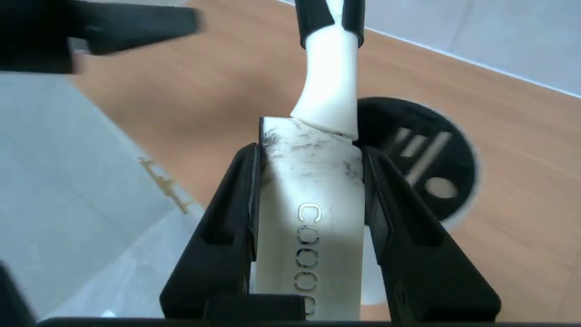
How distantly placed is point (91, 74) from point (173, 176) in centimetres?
52.5

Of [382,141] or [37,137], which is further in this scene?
[37,137]

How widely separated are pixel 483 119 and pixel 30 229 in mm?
1298

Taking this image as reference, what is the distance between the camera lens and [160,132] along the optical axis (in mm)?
621

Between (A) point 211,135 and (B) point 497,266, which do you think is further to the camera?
(A) point 211,135

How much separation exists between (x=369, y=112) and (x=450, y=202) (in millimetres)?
113

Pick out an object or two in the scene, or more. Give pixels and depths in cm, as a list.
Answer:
- holder [427,155]: 25.7 cm

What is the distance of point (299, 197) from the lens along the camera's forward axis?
125mm

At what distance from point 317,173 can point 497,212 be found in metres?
0.437

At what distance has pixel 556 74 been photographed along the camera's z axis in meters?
0.548

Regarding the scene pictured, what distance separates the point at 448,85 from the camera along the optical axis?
62.8cm

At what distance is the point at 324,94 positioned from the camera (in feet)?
0.441

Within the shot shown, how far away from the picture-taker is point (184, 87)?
72.2 centimetres

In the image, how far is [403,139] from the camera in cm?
27.3

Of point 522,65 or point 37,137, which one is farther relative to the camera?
point 37,137

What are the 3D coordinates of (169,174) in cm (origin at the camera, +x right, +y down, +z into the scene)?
(-21.8, 2.1, 53.8)

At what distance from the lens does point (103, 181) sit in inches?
40.31

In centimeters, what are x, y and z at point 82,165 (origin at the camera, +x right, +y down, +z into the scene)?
(-66.9, 0.7, 94.9)
